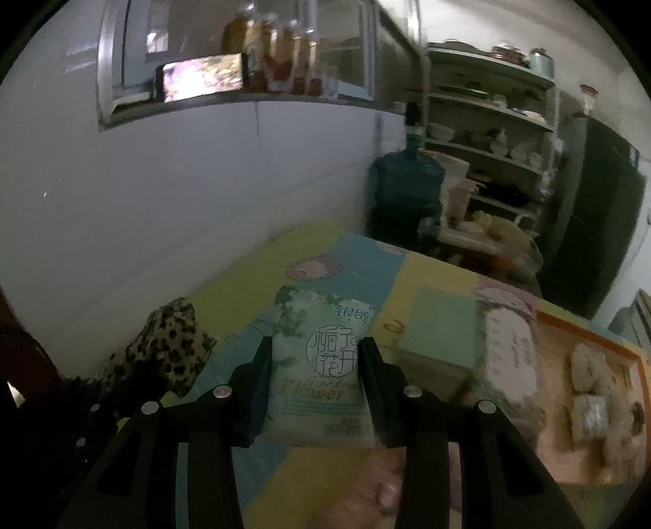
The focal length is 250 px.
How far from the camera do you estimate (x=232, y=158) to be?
0.34 metres

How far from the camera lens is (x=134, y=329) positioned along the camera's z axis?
0.890ft

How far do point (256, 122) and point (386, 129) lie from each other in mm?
738

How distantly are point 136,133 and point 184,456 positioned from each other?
13.58 inches

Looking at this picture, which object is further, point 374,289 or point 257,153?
point 257,153

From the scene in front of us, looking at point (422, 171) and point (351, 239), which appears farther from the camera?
point (422, 171)

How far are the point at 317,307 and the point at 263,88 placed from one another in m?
0.40

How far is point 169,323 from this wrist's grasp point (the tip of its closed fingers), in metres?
0.09

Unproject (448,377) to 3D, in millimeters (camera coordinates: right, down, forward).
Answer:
(99, 77, 165)

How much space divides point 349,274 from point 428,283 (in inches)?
4.71

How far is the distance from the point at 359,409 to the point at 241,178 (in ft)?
1.27

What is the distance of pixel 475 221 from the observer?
1202 mm

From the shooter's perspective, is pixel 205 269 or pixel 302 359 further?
pixel 205 269

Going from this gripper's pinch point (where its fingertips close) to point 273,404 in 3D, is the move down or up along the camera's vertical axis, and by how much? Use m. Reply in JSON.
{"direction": "down", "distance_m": 0.018}

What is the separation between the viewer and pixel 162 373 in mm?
118

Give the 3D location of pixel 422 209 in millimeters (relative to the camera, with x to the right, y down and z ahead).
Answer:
(381, -255, 861)

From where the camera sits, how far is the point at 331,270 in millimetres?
380

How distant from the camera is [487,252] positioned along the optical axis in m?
0.78

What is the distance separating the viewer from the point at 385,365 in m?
0.10

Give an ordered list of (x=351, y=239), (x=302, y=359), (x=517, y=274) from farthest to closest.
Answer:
(x=517, y=274)
(x=351, y=239)
(x=302, y=359)

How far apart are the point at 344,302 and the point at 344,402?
0.05 metres

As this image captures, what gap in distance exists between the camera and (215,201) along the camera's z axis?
1.145 ft

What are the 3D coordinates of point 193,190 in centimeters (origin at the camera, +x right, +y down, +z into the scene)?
(-17.9, -12.4, 30.6)

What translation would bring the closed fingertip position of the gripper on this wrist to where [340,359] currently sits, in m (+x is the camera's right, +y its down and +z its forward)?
(0.008, 0.000, -0.021)

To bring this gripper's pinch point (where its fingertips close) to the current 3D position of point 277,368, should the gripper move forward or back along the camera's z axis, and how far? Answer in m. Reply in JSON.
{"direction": "back", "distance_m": 0.024}

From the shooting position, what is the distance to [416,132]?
741 millimetres

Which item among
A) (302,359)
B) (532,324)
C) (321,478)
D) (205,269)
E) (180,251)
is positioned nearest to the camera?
(302,359)
